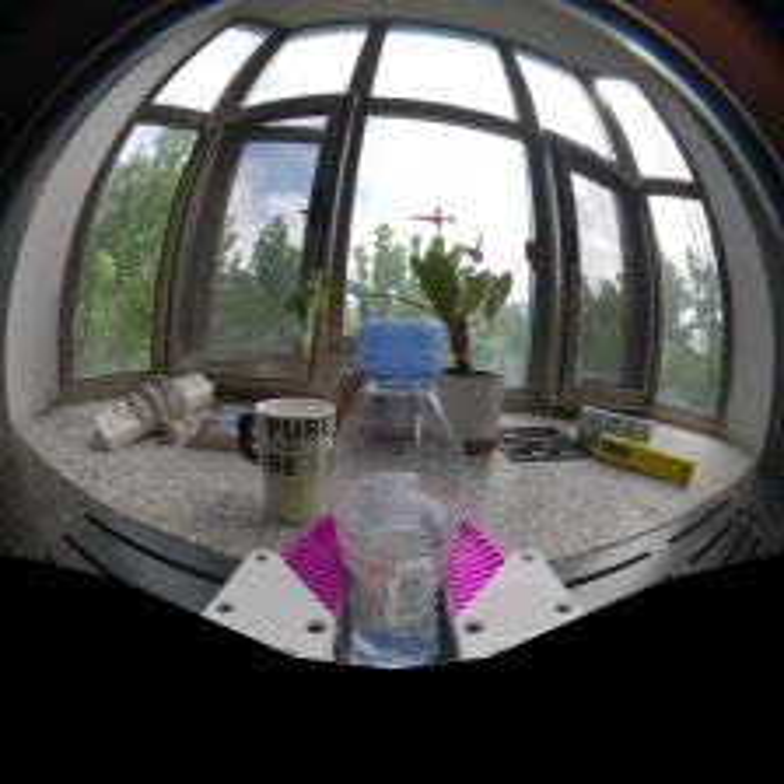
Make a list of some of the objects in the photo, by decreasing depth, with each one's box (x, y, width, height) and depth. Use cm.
black patterned trivet: [497, 427, 98, 35]; 64.3 cm
battery pack: [578, 406, 73, 42]; 63.1 cm
book: [318, 336, 39, 63]; 61.1 cm
potted green plant: [290, 210, 228, 245]; 53.2 cm
book: [186, 406, 59, 46]; 51.4 cm
white mug: [238, 399, 98, 123]; 29.2 cm

